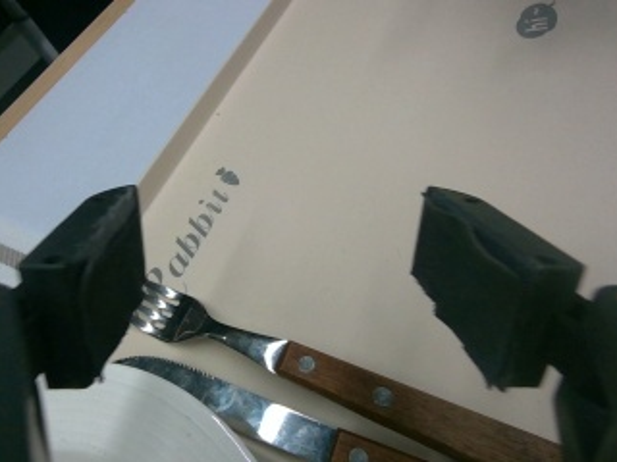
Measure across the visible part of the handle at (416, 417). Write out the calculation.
True size ~ 1.4 cm
Edge pixels: (409, 436), (426, 393)
Size in the image = sqrt((426 - 409)**2 + (436 - 393)**2) = 46 px
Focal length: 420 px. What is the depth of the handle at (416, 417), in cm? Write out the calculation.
Depth = focal length * true size / size in the image = 420 * 1.4 / 46 = 12.8 cm
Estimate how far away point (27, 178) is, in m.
0.33
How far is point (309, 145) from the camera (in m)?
0.24
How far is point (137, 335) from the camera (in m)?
0.20
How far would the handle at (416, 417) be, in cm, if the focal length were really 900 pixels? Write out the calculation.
Depth = focal length * true size / size in the image = 900 * 1.4 / 46 = 27.4 cm
